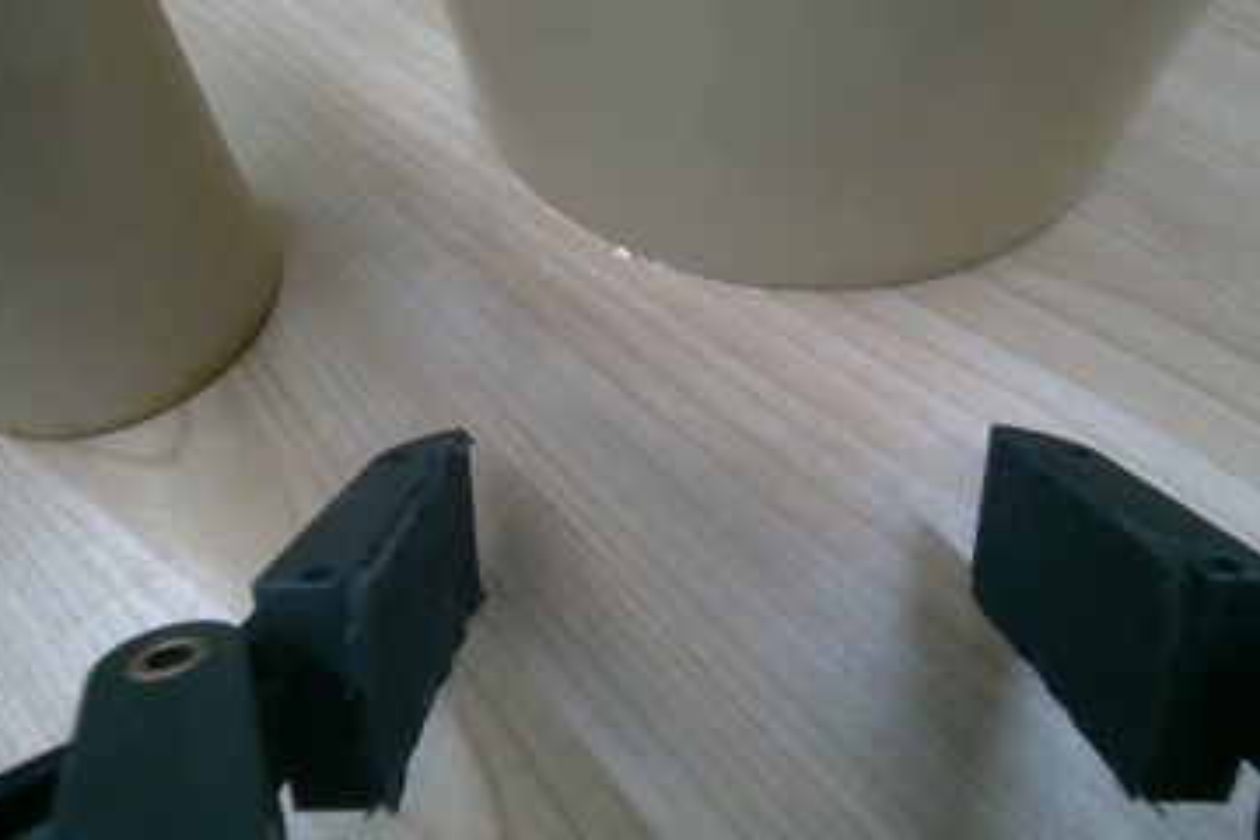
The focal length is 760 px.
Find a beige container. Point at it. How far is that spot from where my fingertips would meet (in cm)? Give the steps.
Where the fingertips would meet: at (720, 464), depth ≈ 11.2 cm
Beige container: at (817, 145), depth ≈ 10.5 cm
Ahead = object depth - fingertip depth = 10.5 - 11.2 = -0.7 cm
Right of the fingertips ≈ 1.3 cm
Down from the fingertips ≈ -4.5 cm
Distance = √(ahead² + right² + down²) = √((-0.7)² + 1.3² + (-4.5)²) = 4.7 cm
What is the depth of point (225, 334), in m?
0.12
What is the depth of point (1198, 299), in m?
0.13
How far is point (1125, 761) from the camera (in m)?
0.07
